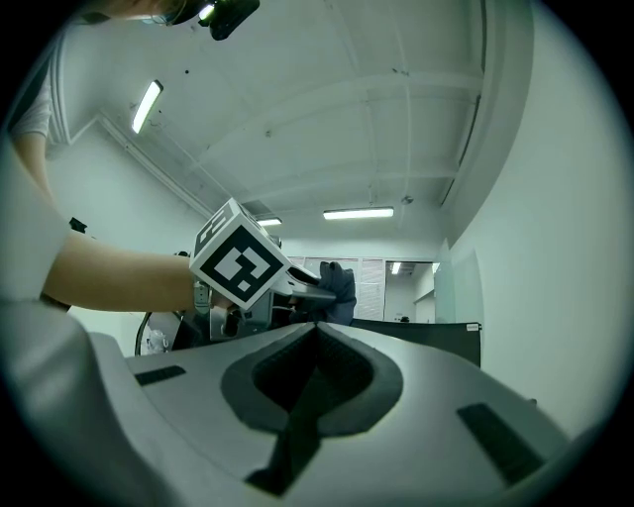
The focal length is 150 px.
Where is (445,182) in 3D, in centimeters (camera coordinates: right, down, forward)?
(239.2, -127.2, 214.0)

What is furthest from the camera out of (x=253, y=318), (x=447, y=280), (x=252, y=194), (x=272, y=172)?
(x=252, y=194)

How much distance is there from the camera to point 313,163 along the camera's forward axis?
2419mm

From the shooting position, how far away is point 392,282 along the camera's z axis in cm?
474.5

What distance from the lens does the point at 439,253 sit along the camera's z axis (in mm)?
1861

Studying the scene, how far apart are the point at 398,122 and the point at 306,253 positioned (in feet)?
9.25

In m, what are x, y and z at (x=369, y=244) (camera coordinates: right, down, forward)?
(1.011, -0.130, 2.820)

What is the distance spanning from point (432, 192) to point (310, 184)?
7.966 ft

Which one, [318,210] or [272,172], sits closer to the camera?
[272,172]

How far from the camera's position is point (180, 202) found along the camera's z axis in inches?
101.98

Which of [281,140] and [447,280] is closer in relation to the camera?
[447,280]

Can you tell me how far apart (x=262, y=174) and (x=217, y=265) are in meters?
3.24

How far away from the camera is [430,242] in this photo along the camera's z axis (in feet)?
7.74

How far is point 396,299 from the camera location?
14.685ft

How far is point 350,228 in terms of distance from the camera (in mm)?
3126

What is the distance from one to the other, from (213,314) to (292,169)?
2.93 metres

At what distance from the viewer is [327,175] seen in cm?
255.2

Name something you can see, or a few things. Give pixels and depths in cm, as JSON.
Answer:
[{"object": "cloth", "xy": [339, 285], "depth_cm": 23.4}]
